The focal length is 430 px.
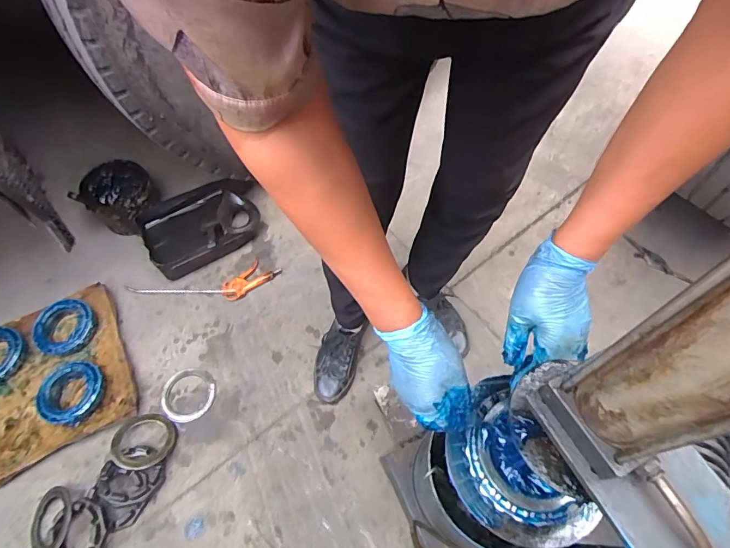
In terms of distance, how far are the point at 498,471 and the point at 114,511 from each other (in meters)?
0.80

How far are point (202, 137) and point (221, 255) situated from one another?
0.32m

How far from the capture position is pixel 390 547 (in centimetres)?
82.9

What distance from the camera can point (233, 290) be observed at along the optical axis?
111.9 centimetres

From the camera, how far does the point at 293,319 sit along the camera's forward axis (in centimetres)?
108.9

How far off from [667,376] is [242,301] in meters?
1.01

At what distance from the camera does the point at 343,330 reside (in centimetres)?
98.0

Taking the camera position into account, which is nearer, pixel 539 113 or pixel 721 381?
pixel 721 381

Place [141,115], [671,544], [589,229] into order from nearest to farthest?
[671,544] → [589,229] → [141,115]

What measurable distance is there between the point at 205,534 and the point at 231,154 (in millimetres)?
849

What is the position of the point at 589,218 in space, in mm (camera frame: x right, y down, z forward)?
(206, -51, 392)

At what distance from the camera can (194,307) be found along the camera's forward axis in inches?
43.19

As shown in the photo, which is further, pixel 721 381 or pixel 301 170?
pixel 301 170

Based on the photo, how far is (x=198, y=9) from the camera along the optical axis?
22.1 cm

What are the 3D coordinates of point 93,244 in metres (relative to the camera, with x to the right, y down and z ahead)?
(-0.793, -0.085, 1.249)

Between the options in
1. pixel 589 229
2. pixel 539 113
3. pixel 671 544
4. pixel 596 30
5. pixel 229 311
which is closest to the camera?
pixel 671 544

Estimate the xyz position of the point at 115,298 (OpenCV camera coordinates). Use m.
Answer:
(-0.654, 0.064, 1.122)

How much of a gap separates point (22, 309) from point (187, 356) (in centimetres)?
47.9

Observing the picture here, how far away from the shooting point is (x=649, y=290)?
1146 millimetres

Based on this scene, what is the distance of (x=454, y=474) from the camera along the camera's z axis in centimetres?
49.8

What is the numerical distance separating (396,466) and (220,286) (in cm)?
63.2

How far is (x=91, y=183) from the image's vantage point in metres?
1.18

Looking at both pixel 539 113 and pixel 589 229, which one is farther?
pixel 539 113
